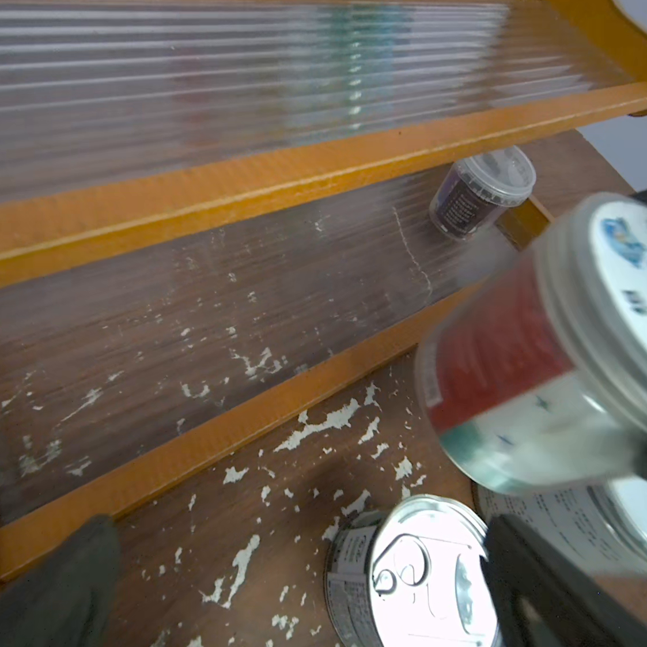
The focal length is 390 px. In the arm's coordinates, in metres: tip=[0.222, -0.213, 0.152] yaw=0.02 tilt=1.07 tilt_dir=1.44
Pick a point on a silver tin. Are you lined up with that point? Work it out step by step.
Silver tin: pixel (414, 584)
Spot straight below the gripper: (226, 561)
Error right in the picture ≈ 0.078 m
Error up in the picture ≈ -0.010 m
Picture right, in the arm's axes = (cos(yaw), sin(yaw)) = (cos(0.02), sin(0.02)) = (1.000, 0.020)
Picture up, in the arm's axes = (-sin(yaw), cos(yaw)) = (-0.020, 1.000)
Move = error right × picture right + error up × picture up = 0.078 × (1.000, 0.020) + (-0.010) × (-0.020, 1.000) = (0.078, -0.008) m
Goal = tip + move = (0.222, -0.213) + (0.078, -0.008) = (0.300, -0.221) m
Length of the move = √(0.078² + (-0.008)²) = 0.078 m
Lined up (within 0.02 m)? 0.078 ≥ 0.02, so no
